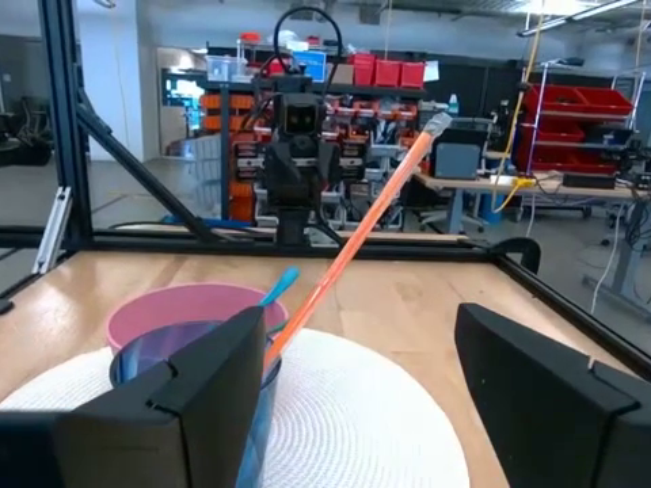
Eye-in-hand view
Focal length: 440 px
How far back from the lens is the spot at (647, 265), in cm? 342.3 centimetres.
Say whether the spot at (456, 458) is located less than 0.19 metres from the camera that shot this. No.
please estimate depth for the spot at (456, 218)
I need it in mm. 2792 millimetres.
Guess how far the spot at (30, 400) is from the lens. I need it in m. 0.356 metres.
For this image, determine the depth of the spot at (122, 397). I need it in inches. 2.4 inches.
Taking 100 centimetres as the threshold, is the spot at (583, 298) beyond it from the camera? Yes.
